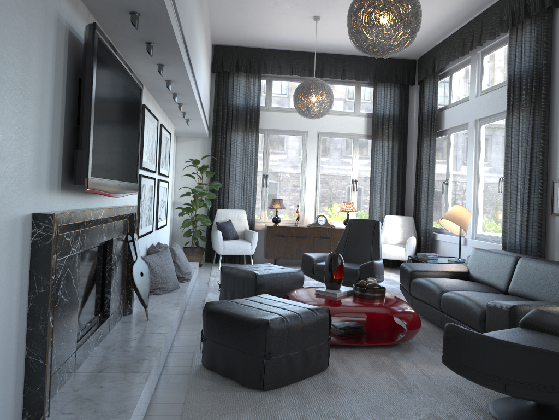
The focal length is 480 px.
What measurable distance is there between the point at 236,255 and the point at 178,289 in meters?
2.31

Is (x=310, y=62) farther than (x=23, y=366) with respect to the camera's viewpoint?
Yes

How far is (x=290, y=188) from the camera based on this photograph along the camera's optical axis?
298 inches

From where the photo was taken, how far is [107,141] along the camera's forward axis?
236 centimetres

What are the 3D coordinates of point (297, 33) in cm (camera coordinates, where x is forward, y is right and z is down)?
(672, 25, -218)

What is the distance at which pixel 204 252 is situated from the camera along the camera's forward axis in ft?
24.3

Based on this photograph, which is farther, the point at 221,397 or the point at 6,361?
the point at 221,397

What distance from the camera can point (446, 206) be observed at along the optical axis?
6.75 metres

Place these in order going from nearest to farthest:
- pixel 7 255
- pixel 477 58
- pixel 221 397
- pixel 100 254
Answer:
1. pixel 7 255
2. pixel 221 397
3. pixel 100 254
4. pixel 477 58

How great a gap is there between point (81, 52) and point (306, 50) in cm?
555

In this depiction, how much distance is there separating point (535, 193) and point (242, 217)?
3.96 meters

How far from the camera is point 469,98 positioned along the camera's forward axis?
6.15 metres

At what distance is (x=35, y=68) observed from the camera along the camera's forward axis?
1.76 m

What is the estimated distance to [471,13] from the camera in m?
5.78

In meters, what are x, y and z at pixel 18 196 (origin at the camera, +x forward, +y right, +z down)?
(1.66, -0.89, 0.02)

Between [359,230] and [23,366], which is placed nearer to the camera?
[23,366]

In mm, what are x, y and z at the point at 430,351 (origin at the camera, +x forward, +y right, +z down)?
(3286, 1029, 1094)

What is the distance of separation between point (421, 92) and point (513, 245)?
3.32 meters

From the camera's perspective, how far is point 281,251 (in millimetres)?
7035

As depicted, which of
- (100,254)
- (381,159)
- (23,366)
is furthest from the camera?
(381,159)

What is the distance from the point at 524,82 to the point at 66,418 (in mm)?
4842

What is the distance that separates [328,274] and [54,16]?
252 cm

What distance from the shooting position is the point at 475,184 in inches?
236
